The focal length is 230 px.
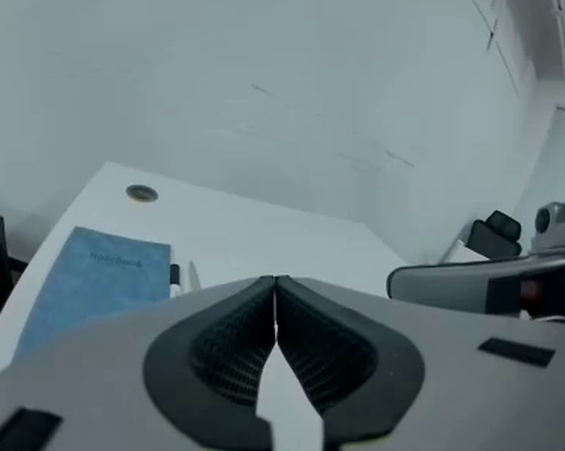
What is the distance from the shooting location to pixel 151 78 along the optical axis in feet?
1.733

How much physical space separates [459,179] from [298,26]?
5.097 ft

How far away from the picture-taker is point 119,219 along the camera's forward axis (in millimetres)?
347

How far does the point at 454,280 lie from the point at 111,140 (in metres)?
0.842

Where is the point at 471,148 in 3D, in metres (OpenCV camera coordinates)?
(1.358, -0.468, 1.317)

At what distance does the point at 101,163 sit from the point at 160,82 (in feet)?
1.095

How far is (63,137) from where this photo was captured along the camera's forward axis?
20.30 inches

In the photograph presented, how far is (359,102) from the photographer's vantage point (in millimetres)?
823

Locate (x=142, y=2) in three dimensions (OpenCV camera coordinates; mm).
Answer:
(-409, -609, 383)

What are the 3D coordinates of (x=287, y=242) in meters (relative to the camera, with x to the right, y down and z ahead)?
(0.013, 0.040, 0.556)

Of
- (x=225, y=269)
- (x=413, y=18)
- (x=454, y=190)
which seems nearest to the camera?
(x=225, y=269)

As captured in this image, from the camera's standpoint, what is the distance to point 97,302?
0.218 m

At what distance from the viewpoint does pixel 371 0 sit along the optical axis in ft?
1.905

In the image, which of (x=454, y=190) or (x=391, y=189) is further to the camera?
(x=454, y=190)

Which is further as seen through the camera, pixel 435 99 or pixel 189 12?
pixel 435 99

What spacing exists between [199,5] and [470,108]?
1.607 m

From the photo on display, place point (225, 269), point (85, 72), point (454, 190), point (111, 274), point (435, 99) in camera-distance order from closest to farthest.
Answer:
point (111, 274) → point (225, 269) → point (85, 72) → point (435, 99) → point (454, 190)

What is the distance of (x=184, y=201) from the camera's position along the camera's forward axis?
495mm

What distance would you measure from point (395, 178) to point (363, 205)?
0.236 metres

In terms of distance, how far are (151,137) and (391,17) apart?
41.46 inches

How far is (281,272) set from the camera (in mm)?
448

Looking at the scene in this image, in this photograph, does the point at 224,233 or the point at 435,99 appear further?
the point at 435,99

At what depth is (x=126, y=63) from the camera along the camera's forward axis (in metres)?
0.475
